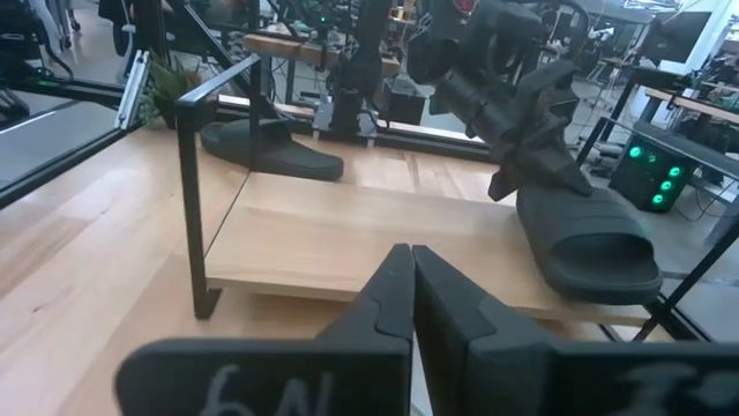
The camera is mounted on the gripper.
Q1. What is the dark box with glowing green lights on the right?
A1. It looks like a desktop computer case with lit fans.

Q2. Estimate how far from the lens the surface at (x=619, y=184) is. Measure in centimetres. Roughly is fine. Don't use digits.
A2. three hundred thirty-eight centimetres

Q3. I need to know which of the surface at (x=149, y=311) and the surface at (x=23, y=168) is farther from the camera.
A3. the surface at (x=23, y=168)

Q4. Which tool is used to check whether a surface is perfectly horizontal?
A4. A spirit level.

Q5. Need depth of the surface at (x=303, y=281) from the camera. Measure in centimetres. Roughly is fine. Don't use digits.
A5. thirty centimetres

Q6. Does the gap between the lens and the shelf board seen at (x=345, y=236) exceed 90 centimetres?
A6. no

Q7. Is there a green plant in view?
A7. Yes, there is.

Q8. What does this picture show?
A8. A robot arm's gripper is at a black slide sandal on a small wooden shelf with a black metal frame, with another sandal nearby and a cluttered workspace behind.

